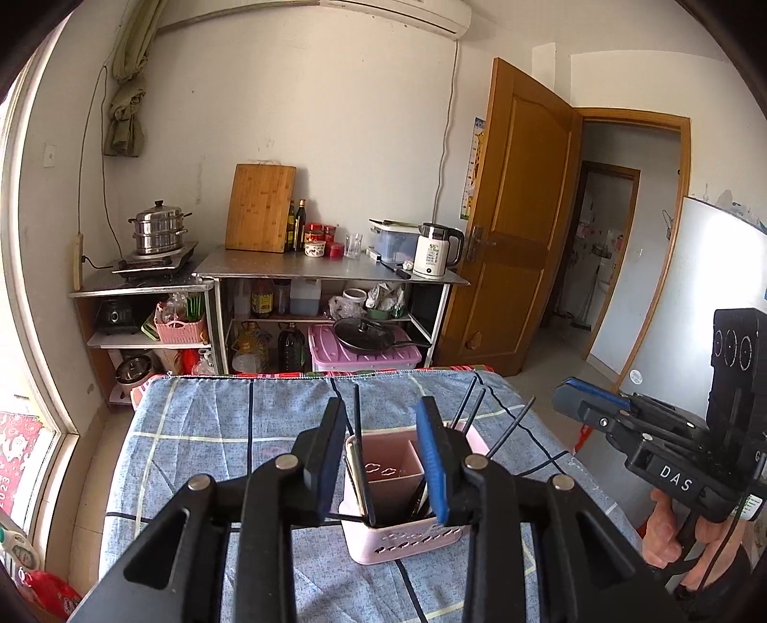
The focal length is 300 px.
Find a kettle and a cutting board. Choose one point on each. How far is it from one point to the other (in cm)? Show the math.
Kettle: pixel (432, 249), depth ≈ 124.5 cm
Cutting board: pixel (262, 189), depth ≈ 124.5 cm
Gap in the image plane ≈ 87.1 cm
Depth gap = 124.5 - 124.5 = 0.0 cm
Distance = sqrt(gap in the image plane^2 + depth gap^2) = sqrt(87.1^2 + 0.0^2) = 87.1 cm
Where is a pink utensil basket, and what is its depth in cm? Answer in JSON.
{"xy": [371, 546], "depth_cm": 24.6}
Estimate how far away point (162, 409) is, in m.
0.403
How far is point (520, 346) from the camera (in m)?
1.910
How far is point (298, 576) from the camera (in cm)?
23.4
